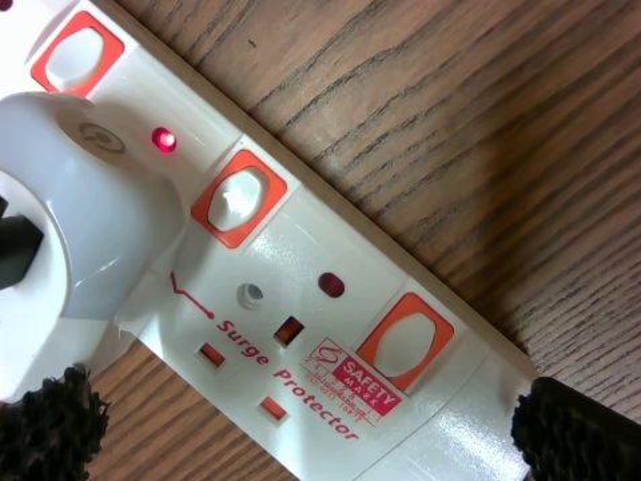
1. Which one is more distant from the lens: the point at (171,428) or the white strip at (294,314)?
The point at (171,428).
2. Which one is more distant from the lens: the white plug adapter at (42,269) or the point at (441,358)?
The point at (441,358).
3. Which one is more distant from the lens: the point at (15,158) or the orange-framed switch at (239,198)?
The orange-framed switch at (239,198).
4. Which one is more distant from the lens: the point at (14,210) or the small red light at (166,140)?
The small red light at (166,140).
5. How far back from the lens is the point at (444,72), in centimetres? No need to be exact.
11 cm.
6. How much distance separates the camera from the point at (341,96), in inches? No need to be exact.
5 in.
